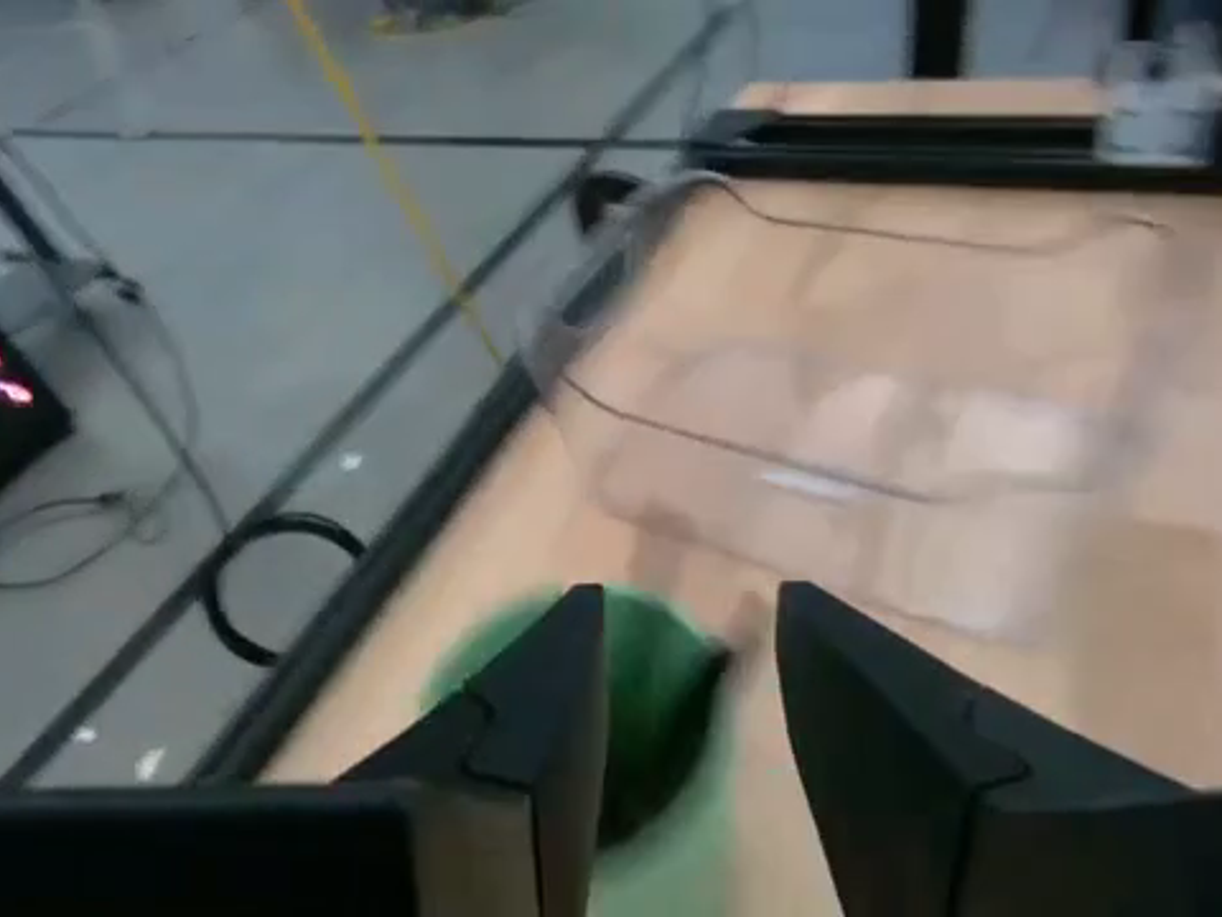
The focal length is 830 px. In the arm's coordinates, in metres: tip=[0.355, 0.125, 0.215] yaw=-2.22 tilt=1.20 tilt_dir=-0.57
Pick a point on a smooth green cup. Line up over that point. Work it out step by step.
Smooth green cup: at (663, 650)
Spot straight below the gripper: below the image
Offset right in the image ≈ -0.015 m
Offset up in the image ≈ 0.070 m
Image right, in the arm's axes = (cos(yaw), sin(yaw)) = (cos(-2.22), sin(-2.22)) = (-0.605, -0.797)
Image up, in the arm's axes = (-sin(yaw), cos(yaw)) = (0.797, -0.605)
Move = offset right × image right + offset up × image up = -0.015 × (-0.605, -0.797) + 0.070 × (0.797, -0.605) = (0.065, -0.030) m
Goal = tip + move = (0.355, 0.125) + (0.065, -0.030) = (0.420, 0.095) m
Length of the move = √(0.065² + (-0.030)²) = 0.072 m
Lined up to begin with (within 0.02 m)? 0.072 ≥ 0.02, so no
